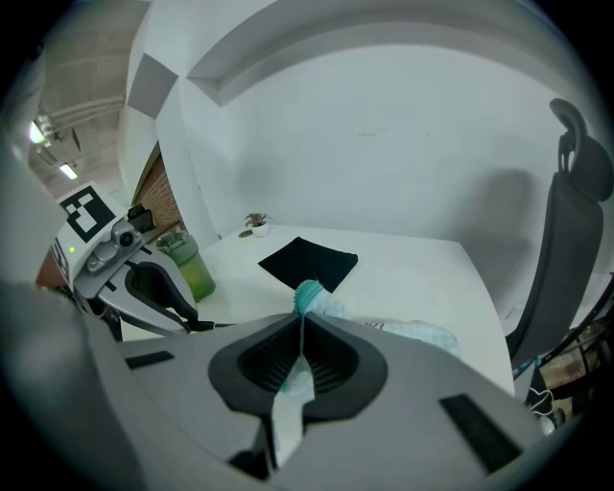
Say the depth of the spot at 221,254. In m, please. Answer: The range from the camera to the spot at 221,254 is 0.433 m.
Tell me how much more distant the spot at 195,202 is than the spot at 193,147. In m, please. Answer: With the spot at 193,147 set to zero depth, the spot at 195,202 sits at 0.136 m.
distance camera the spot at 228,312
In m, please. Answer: The range from the camera to the spot at 228,312 is 0.239 m.
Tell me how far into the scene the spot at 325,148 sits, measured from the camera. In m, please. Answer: The camera is separated from the spot at 325,148 by 0.409 m.
